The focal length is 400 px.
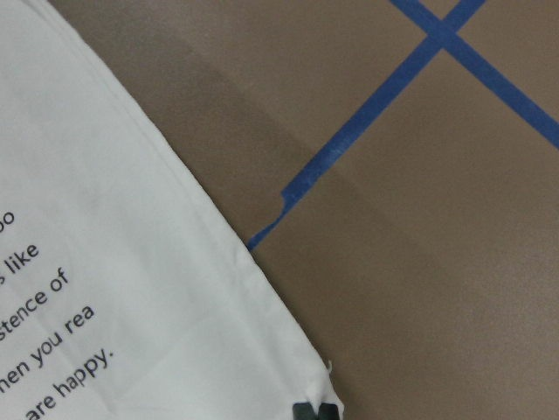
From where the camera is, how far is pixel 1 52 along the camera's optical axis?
0.221 m

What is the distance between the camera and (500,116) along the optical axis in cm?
20.6

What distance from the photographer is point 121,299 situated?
209 mm

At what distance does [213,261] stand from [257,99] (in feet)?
0.289

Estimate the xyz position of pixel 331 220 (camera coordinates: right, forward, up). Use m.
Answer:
(0.026, 0.209, -0.006)

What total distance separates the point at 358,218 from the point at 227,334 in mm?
89

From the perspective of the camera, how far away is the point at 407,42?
0.211 meters

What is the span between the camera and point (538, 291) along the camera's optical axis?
0.660 feet

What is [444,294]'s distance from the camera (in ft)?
0.669

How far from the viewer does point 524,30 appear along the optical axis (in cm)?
20.8

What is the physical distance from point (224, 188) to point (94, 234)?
72 mm

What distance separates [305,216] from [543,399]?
14.8 cm

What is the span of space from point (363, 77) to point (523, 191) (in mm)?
100

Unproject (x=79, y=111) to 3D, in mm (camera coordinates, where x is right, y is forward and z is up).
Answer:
(-108, 216, 52)

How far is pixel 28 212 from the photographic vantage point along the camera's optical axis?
0.704ft

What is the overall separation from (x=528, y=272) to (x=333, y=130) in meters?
0.121

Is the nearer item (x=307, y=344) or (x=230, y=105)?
(x=307, y=344)

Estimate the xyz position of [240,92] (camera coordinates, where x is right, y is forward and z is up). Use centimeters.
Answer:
(-2.1, 21.6, 6.2)

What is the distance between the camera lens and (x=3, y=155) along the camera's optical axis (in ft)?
0.714
